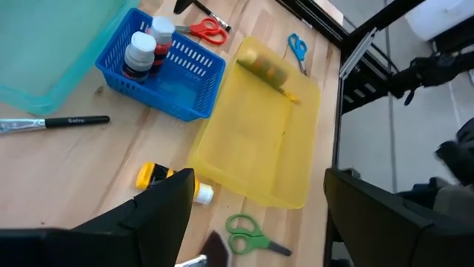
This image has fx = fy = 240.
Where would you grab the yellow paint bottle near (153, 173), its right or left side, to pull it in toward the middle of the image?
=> Right
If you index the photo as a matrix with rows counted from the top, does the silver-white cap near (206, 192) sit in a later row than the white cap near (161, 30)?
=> Yes
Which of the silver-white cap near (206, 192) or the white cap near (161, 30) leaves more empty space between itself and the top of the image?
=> The silver-white cap
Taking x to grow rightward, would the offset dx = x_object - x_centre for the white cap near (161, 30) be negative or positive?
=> Negative
